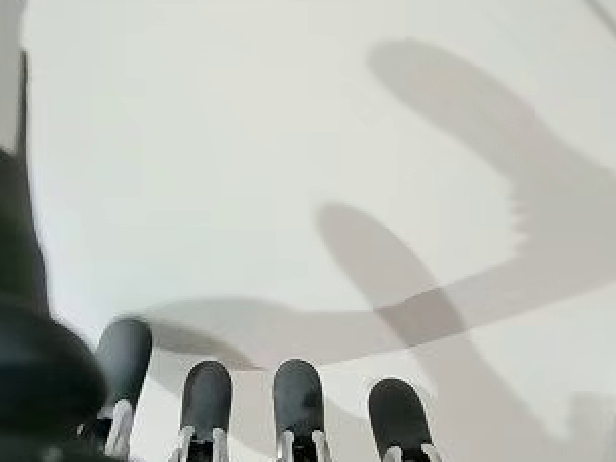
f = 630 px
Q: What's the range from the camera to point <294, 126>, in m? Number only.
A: 0.201
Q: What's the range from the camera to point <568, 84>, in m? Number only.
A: 0.341
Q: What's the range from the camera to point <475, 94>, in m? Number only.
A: 0.278
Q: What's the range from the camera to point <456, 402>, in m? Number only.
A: 0.332
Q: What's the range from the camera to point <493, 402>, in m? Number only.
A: 0.368
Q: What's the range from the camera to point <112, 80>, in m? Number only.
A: 0.150
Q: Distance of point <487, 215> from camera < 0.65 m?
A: yes
